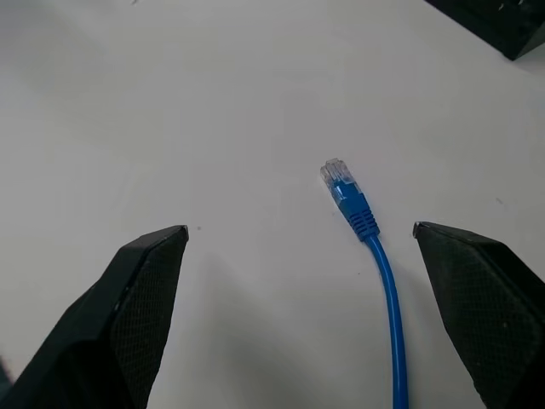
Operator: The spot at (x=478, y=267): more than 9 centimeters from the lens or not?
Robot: no
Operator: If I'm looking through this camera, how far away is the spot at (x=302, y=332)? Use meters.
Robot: 0.126 meters
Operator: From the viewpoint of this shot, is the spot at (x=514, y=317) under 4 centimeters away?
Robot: no
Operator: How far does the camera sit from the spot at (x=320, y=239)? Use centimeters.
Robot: 15.1 centimeters
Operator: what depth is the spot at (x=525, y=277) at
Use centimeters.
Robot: 6.5 centimeters
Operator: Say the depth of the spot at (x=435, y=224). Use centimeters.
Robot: 9.9 centimeters
